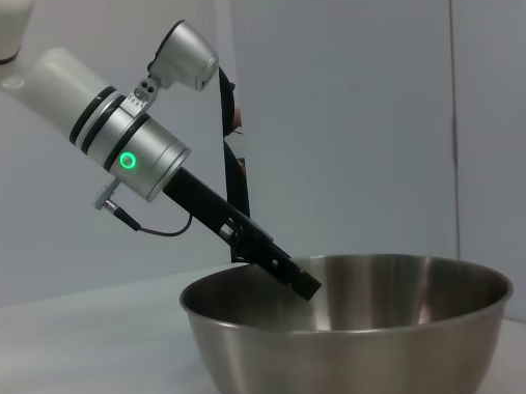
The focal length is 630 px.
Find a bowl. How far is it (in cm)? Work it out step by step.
Position in the image: (361, 380)
Edges: (199, 350), (494, 350)
Apparent size = 494 - 199 = 295 px
Real size ≈ 17.9 cm
Depth = focal length · real size / apparent size = 630 · 17.9 / 295 = 38.2 cm
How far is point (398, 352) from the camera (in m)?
0.342
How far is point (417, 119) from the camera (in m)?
0.663
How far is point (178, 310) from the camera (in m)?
0.760
